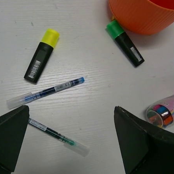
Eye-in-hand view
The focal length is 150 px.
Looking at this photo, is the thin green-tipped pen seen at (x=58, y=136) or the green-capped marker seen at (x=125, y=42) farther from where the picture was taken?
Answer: The green-capped marker.
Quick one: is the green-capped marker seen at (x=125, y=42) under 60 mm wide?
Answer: Yes.
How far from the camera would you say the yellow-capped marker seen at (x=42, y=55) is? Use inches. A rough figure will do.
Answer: 11 in.
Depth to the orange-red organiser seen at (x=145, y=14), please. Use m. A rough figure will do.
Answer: 0.26 m.
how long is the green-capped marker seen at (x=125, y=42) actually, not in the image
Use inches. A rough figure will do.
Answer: 4 in.
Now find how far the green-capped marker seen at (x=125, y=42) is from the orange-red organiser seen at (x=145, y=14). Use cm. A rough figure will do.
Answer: 6 cm.
